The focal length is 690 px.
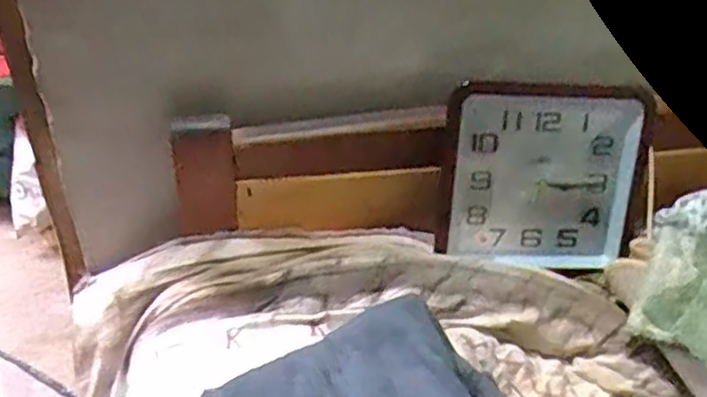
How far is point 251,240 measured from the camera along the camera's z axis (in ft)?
3.559

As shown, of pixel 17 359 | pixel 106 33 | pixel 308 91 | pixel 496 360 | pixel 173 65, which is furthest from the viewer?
pixel 17 359

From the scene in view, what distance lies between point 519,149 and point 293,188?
347 mm

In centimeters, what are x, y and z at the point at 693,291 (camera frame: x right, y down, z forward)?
(41.8, 11.5, 85.6)

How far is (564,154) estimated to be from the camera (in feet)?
3.464

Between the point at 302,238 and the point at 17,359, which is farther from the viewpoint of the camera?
the point at 17,359

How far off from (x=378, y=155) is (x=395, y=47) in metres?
0.247

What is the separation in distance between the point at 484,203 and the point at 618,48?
12.72 inches

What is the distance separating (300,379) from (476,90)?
19.39 inches

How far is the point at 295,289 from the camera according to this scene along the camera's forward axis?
1.024 m

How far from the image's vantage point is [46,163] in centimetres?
102.7

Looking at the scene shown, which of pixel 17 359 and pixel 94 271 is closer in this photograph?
pixel 94 271

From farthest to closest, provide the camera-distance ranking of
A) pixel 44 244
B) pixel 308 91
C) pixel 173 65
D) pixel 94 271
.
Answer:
pixel 44 244
pixel 308 91
pixel 94 271
pixel 173 65

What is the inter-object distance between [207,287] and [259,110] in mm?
409

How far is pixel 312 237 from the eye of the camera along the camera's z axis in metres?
1.077

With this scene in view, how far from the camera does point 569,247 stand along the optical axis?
1.092m

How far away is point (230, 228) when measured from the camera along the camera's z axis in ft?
3.596

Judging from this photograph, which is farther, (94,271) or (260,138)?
(94,271)

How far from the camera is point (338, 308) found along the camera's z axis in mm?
1006

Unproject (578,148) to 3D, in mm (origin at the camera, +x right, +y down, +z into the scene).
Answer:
(341, -76, 1053)

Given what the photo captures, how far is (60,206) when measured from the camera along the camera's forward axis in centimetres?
110.1

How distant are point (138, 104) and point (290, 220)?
1.033 feet

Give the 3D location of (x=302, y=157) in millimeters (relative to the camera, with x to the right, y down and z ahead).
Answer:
(-77, -62, 1042)
